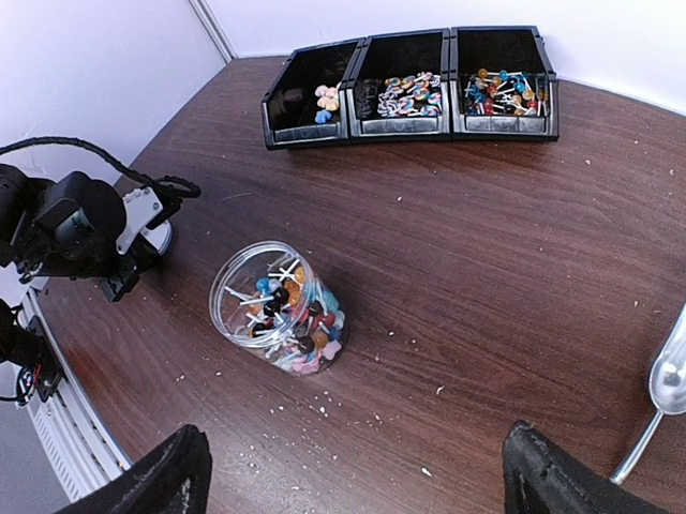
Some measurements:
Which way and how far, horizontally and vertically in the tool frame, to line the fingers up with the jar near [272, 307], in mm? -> left by 63; down by 68
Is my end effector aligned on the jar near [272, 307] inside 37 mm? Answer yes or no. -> no
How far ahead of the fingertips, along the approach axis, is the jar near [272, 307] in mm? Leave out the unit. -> 184
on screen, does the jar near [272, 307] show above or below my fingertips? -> above
